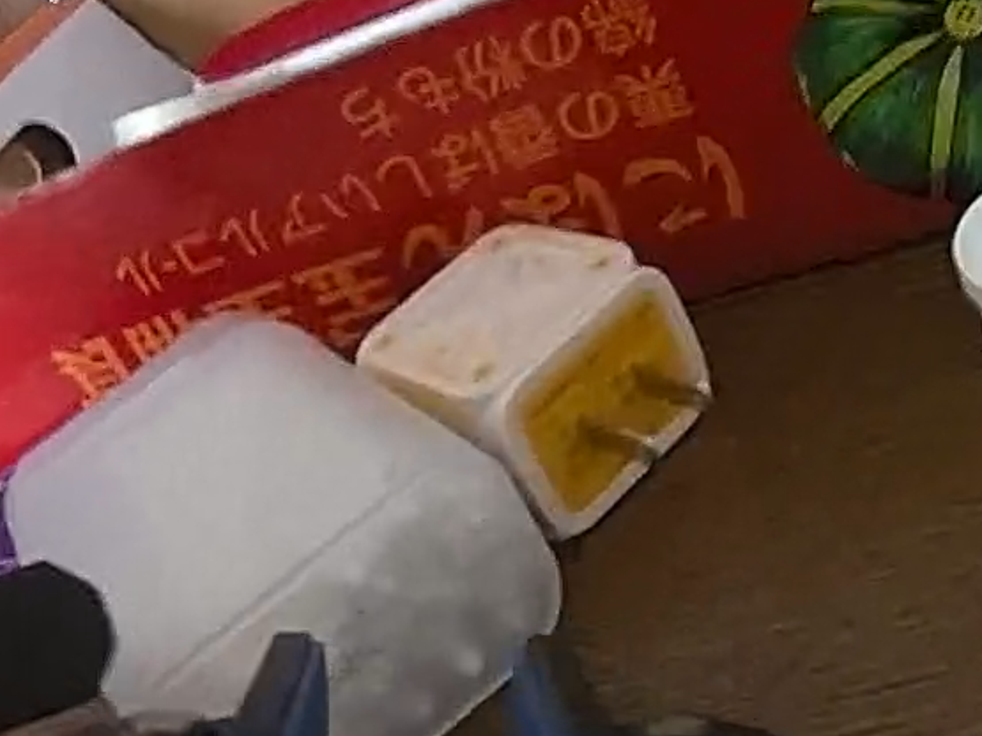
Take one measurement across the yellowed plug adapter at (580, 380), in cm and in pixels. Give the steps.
Physical size ≈ 5.0 cm
Opposite edges: (446, 265), (665, 453)
Size in the image = sqrt((665 - 446)^2 + (453 - 265)^2) = 289 px
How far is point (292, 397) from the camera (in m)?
0.200
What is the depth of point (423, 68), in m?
0.224
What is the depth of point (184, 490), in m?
0.186
